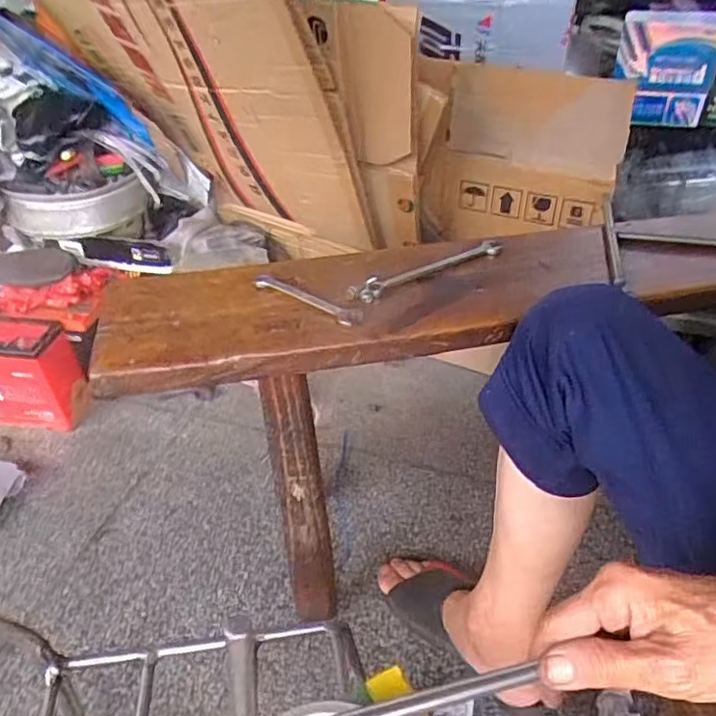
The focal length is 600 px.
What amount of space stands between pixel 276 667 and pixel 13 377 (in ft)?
2.02

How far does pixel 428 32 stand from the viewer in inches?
34.33

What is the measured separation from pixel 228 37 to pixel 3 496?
0.72 meters

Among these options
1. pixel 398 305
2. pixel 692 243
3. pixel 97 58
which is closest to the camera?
pixel 398 305

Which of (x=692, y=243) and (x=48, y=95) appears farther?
(x=48, y=95)

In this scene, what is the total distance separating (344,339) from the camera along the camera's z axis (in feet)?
1.65

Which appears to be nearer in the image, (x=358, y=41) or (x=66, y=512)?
(x=358, y=41)

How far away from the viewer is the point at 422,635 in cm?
71.4

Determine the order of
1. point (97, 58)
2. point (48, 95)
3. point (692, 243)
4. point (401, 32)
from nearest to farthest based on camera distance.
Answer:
1. point (692, 243)
2. point (401, 32)
3. point (97, 58)
4. point (48, 95)

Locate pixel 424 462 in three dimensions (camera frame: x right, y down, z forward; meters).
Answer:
(0.102, 0.162, 0.933)

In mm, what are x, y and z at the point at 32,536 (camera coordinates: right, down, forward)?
(-454, 248, 839)

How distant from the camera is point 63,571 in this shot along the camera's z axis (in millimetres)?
788

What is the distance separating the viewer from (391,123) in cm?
97.8

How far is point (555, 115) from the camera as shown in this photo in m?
0.80

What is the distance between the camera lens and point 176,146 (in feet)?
3.35

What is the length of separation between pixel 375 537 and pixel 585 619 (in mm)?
546

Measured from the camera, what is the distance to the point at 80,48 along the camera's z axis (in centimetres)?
93.4

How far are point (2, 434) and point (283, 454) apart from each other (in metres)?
0.68

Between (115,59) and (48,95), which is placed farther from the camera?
(48,95)

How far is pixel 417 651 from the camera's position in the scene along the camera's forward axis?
0.70 metres

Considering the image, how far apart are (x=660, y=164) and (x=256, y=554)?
3.114 ft

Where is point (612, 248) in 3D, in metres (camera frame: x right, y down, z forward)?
(0.258, -0.111, 0.610)

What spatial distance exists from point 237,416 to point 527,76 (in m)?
0.67
